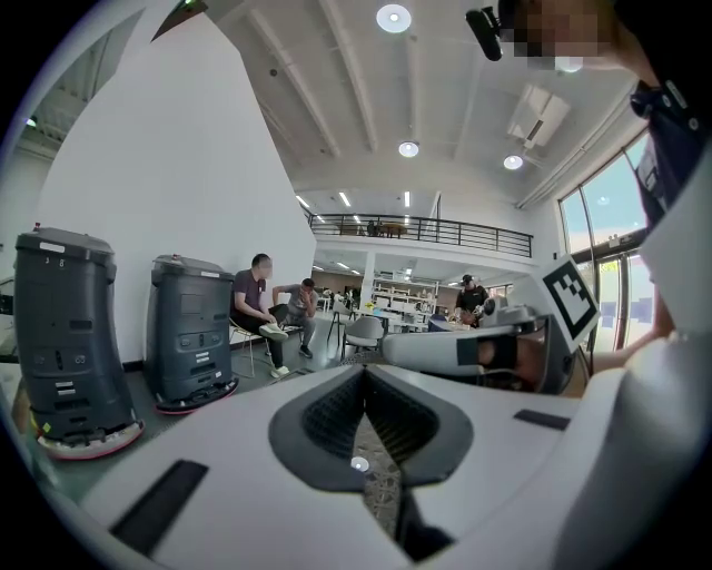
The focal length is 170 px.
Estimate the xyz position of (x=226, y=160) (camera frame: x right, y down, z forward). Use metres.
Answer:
(-1.449, -1.356, 1.317)

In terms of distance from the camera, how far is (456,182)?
4.744m

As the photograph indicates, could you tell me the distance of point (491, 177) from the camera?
4.282m

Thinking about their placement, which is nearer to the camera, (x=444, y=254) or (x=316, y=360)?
(x=316, y=360)

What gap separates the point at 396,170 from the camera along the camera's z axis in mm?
5200

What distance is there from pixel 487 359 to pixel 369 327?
1.856 metres

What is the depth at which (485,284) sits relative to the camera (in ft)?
19.324

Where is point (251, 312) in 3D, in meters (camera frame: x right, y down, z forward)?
(-1.041, 0.284, 1.481)

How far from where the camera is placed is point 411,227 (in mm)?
5315

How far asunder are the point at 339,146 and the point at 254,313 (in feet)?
20.879

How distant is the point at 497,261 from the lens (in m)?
4.042

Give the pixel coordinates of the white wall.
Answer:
[167,167]

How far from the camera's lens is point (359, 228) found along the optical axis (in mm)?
5743

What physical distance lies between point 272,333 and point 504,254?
584.1 cm

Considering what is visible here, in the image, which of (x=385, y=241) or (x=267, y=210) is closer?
(x=267, y=210)

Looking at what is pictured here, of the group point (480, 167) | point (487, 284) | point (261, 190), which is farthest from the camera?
point (487, 284)

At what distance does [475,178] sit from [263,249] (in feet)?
21.737

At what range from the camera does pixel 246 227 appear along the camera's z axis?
1832mm
